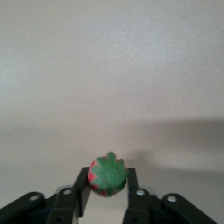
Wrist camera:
Up or down, going by the wrist camera, to point the end effector at the strawberry at (108, 175)? Up
